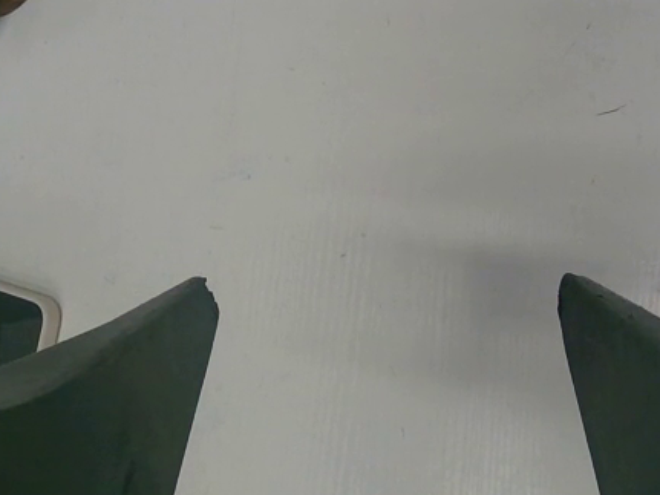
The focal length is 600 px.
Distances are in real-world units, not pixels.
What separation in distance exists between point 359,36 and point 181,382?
262mm

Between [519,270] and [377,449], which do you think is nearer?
[519,270]

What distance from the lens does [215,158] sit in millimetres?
376

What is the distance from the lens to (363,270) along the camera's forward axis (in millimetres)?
333

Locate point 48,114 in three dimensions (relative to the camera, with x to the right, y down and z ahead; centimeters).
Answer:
(-19.6, -9.4, 43.3)

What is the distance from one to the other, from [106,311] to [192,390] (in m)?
0.288

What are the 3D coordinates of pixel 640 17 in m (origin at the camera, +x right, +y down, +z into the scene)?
(0.156, -0.115, 0.279)

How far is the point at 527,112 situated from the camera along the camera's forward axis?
30.0 centimetres

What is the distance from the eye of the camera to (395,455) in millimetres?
322

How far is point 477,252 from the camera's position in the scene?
1.011 feet

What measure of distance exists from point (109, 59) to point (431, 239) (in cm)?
25.6

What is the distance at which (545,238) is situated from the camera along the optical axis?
0.294 m

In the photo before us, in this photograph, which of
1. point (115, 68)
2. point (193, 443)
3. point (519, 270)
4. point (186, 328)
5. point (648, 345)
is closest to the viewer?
point (648, 345)

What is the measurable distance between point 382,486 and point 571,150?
0.203m

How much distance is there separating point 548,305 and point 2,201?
380mm

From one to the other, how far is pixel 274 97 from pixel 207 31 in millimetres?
68

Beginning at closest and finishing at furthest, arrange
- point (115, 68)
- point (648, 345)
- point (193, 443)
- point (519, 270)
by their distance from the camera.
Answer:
point (648, 345) < point (519, 270) < point (193, 443) < point (115, 68)

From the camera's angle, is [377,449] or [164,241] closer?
[377,449]

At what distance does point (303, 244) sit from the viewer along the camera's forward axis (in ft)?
1.144

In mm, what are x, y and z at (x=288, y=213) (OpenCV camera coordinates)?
(-23, -20, 354)

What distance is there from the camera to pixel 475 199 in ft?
1.016

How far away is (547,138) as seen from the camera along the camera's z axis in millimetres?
296

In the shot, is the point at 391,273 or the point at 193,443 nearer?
the point at 391,273
